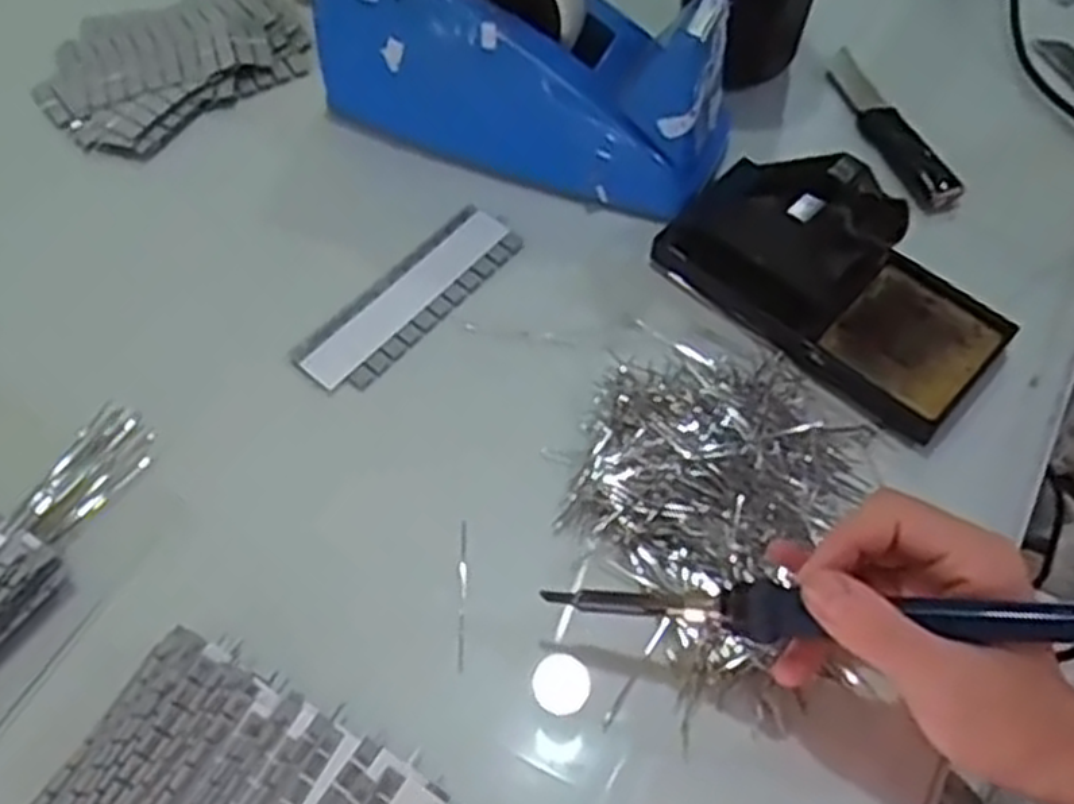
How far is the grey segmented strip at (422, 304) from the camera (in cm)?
51.1
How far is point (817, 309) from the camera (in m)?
0.439
